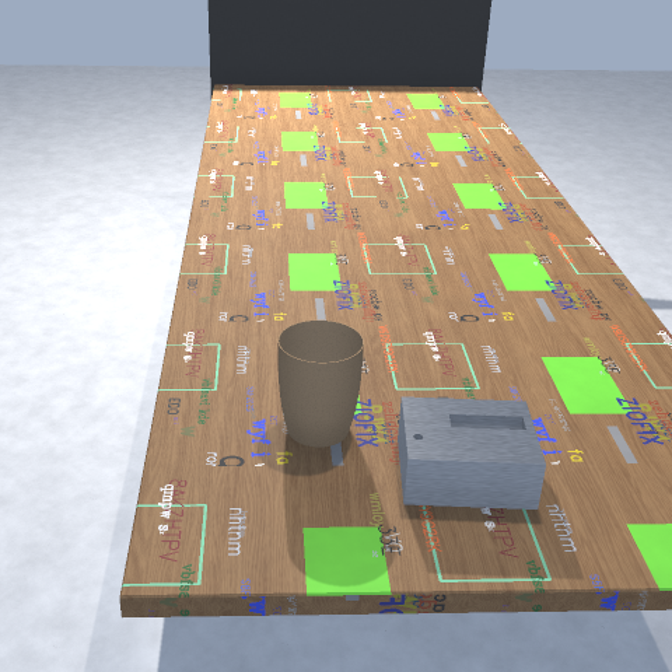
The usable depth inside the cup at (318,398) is 0.119 metres.
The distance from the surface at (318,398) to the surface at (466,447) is 0.174 metres.
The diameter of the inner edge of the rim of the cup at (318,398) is 0.097 metres.
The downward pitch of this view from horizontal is 30 degrees.
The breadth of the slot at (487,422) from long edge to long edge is 0.026 metres.
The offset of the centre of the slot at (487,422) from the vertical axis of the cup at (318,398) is 0.200 metres.
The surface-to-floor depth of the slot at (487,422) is 0.011 metres.
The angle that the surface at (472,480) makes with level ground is 90 degrees.
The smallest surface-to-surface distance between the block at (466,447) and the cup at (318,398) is 0.050 metres.
